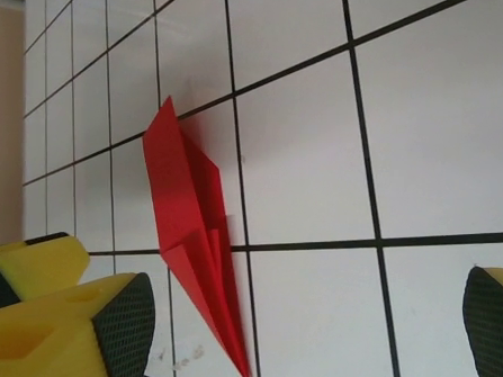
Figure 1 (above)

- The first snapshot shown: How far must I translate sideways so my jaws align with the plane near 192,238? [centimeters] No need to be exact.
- 7 centimetres to the left
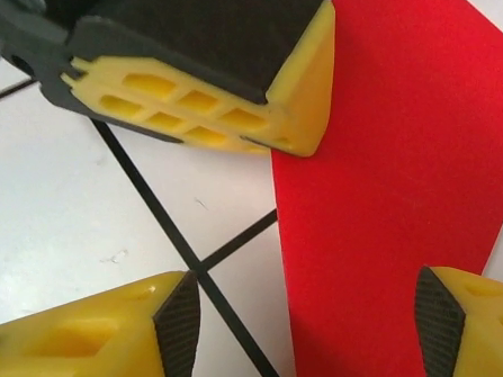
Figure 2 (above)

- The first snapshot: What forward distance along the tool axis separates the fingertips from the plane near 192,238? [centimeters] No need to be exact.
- 17 centimetres
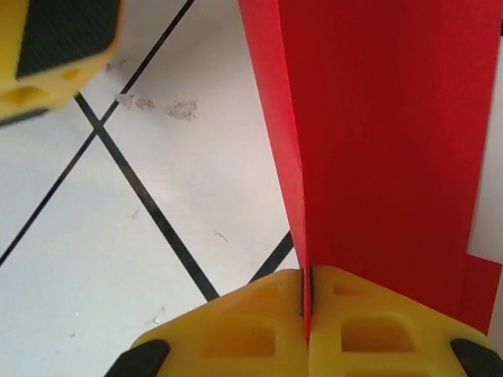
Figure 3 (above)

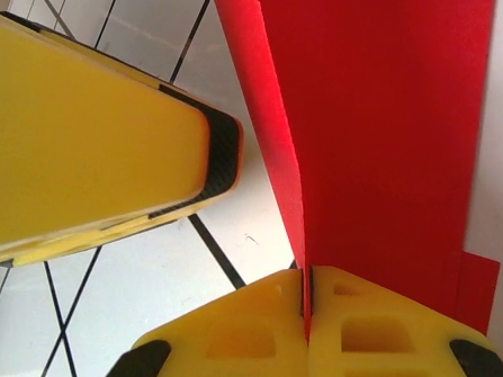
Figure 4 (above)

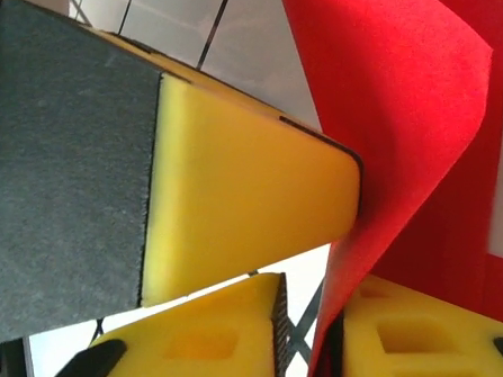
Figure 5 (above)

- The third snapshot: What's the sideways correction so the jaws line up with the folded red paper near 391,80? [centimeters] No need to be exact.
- 2 centimetres to the right
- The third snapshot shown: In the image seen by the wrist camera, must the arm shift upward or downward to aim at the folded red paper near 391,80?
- up
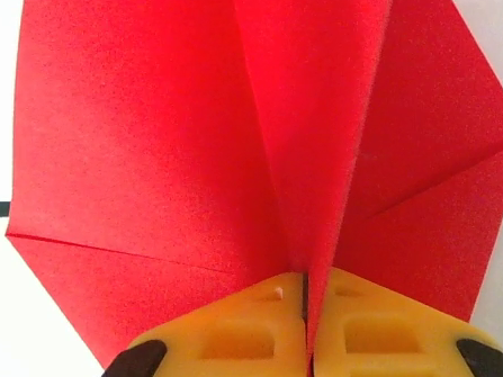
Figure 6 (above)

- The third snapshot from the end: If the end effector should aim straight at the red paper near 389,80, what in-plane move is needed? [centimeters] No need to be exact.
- 2 centimetres to the right, then 4 centimetres up
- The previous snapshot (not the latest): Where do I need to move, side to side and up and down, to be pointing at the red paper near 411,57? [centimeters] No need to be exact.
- 2 centimetres to the right, then 5 centimetres up
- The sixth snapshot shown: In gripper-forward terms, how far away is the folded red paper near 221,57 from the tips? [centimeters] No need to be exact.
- 2 centimetres
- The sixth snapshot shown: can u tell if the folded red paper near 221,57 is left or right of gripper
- left
